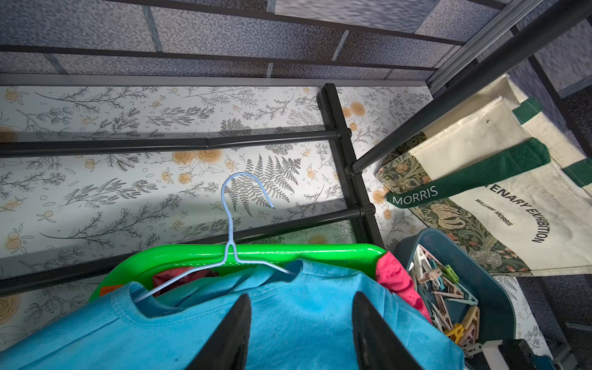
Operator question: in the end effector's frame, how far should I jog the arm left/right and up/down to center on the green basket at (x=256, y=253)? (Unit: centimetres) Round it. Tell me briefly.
Move 5 cm left and 9 cm down.
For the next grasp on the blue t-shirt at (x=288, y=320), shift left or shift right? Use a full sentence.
To grasp the blue t-shirt at (x=288, y=320), the jaws have to slide left.
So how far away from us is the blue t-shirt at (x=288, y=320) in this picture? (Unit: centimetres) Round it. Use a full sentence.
From where the picture was taken, the blue t-shirt at (x=288, y=320) is about 25 cm away.
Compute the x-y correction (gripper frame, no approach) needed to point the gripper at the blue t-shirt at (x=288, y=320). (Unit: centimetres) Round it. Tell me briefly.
You'd move 1 cm left and 16 cm down.
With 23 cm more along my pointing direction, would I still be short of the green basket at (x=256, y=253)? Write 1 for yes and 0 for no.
0
